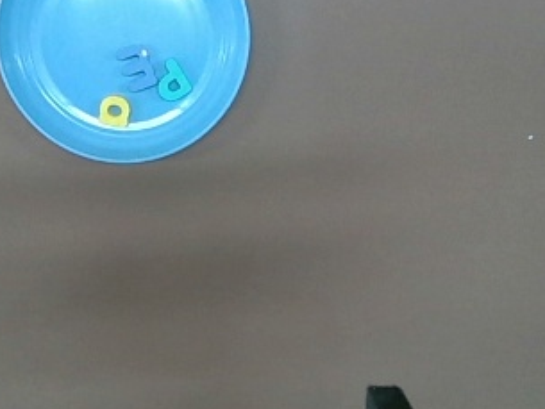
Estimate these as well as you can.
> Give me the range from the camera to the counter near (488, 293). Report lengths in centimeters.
Estimated at 64.8cm.
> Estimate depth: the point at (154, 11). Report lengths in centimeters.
Looks like 53.8cm.
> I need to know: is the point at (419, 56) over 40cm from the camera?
yes
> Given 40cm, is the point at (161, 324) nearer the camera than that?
no
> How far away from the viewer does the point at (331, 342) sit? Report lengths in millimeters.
The point at (331, 342) sits about 640mm away.
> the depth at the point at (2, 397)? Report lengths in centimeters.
61.2cm from the camera.
